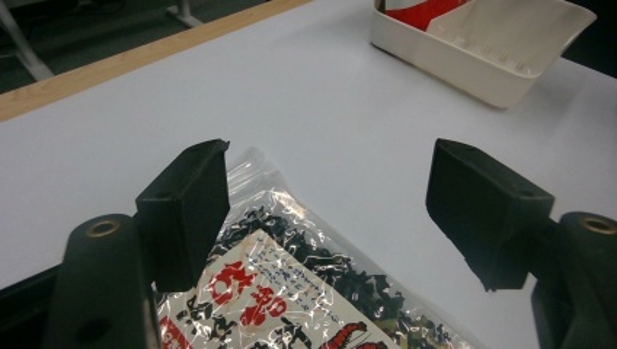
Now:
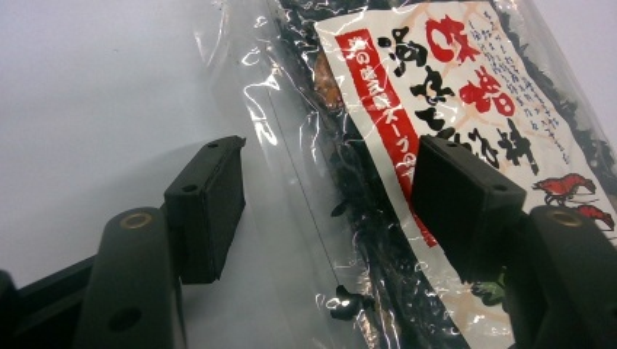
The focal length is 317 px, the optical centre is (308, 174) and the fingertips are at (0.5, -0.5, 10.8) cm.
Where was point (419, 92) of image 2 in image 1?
[212, 335]
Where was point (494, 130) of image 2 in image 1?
[271, 333]
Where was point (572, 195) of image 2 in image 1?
[345, 345]
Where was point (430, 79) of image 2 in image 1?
[217, 323]
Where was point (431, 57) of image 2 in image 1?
[215, 306]
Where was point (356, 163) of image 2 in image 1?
out of view
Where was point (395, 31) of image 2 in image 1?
[188, 302]
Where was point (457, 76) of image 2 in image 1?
[237, 308]
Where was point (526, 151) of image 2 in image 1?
[298, 335]
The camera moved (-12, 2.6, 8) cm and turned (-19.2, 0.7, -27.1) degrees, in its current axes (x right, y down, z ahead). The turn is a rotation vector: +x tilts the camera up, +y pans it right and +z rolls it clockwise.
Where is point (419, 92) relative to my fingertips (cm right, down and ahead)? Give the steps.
Same point in image 1: (212, 335)
Lens distortion: small
With the camera's turn undone = (212, 335) rotated by (19.2, -0.7, 27.1) degrees = (181, 165)
Disparity in x = 181 - 419 = -238 px
Pixels from centre = 181 - 308 = -127 px
Depth = (focal length * move right - pixels from centre * move ahead) / disparity = (317 * (-12) - (-127) * 8) / (-238) = (-3804 - (-1016)) / (-238) = -2788 / (-238) = 11.7 cm
Right of the camera = (x - centre x) * depth / focal length = (419 - 308) * 11.7 / 317 = 4.1 cm
Down from the camera = (y - centre y) * depth / focal length = (92 - 174) * 11.7 / 317 = -3.0 cm
From the fingertips = (right, down, depth) - fingertips = (4.1, -3.0, 11.7) - (0.5, -0.5, 10.8) = (3.6, -2.5, 0.9) cm
Would closing now pinch that exact spot? no
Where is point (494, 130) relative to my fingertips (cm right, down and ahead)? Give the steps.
Same point in image 1: (271, 333)
Lens distortion: small
With the camera's turn undone = (271, 333) rotated by (19.2, -0.7, 27.1) degrees = (231, 188)
Disparity in x = 231 - 494 = -263 px
Pixels from centre = 231 - 308 = -77 px
Depth = (focal length * move right - pixels from centre * move ahead) / disparity = (317 * (-12) - (-77) * 8) / (-263) = (-3804 - (-616)) / (-263) = -3188 / (-263) = 12.1 cm
Right of the camera = (x - centre x) * depth / focal length = (494 - 308) * 12.1 / 317 = 7.1 cm
Down from the camera = (y - centre y) * depth / focal length = (130 - 174) * 12.1 / 317 = -1.7 cm
From the fingertips = (right, down, depth) - fingertips = (7.1, -1.7, 12.1) - (0.5, -0.5, 10.8) = (6.6, -1.2, 1.3) cm
Would closing now pinch that exact spot? no
